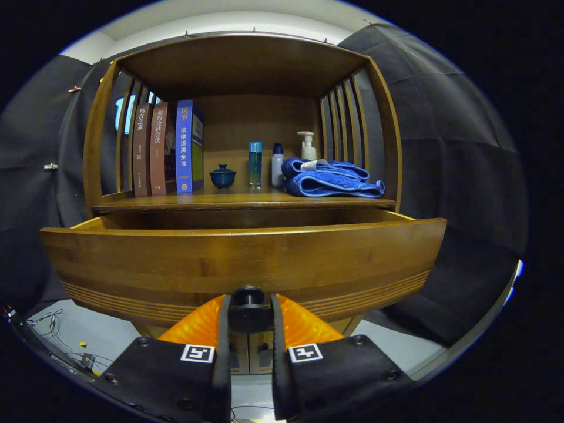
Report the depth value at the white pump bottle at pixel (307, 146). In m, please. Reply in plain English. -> The white pump bottle at pixel (307, 146) has a depth from the camera of 0.523 meters.
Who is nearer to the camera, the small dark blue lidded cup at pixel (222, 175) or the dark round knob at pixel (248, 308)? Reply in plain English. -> Comparing the small dark blue lidded cup at pixel (222, 175) with the dark round knob at pixel (248, 308), the nearer to the camera is the dark round knob.
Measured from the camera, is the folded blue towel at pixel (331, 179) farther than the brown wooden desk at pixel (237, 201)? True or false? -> true
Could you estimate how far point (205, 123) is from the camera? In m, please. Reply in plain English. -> Relative to the camera, point (205, 123) sits at a depth of 0.524 meters.
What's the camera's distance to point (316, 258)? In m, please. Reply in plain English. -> The estimated depth of point (316, 258) from the camera is 0.145 meters.
